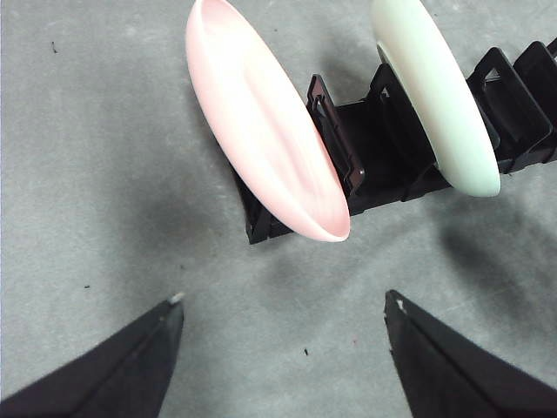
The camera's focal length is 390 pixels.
forward reach from the fingertips to the black rack seen at 378,147 = 296 mm
forward distance from the gripper tips along the tool axis to the pink plate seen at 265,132 = 209 mm
the pink plate horizontal offset from tool tip = left 16 mm
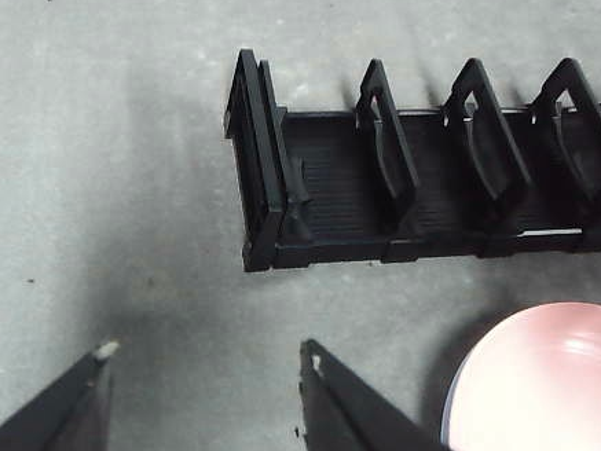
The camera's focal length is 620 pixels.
forward reach from the fingertips to the pink plate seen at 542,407 = 208 mm
forward distance from the gripper tips along the tool axis to the black rack seen at 471,176 = 310 mm
the pink plate horizontal offset from tool tip = right 200 mm
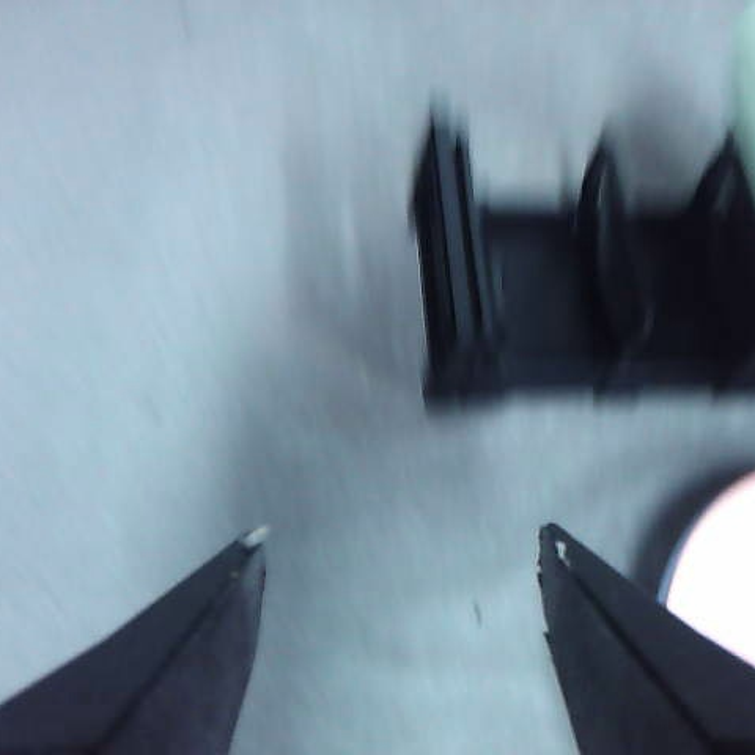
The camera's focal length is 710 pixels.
forward reach from the fingertips to the black rack seen at 585,294 = 293 mm
the black rack seen at 585,294 horizontal offset from tool tip = right 103 mm
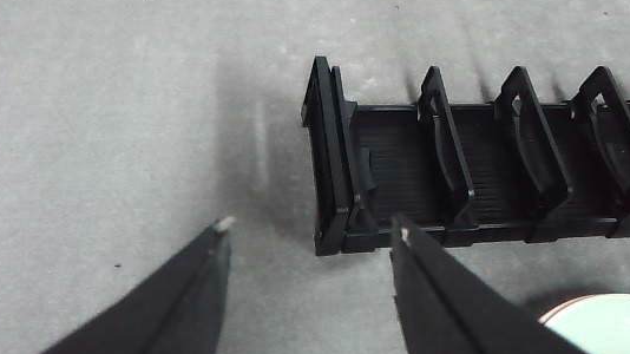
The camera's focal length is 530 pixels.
forward reach from the fingertips to the black rack seen at 509,169 = 276 mm
the black rack seen at 509,169 horizontal offset from tool tip = right 155 mm
